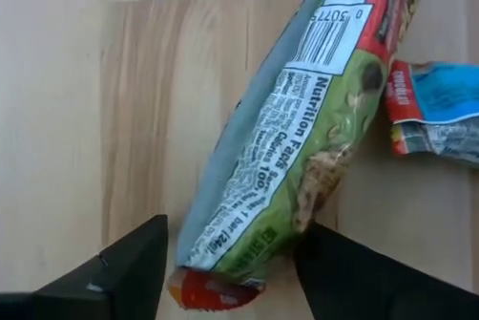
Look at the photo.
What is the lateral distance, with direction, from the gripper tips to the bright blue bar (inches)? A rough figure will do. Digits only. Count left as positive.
-2
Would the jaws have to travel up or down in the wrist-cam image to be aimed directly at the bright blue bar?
up
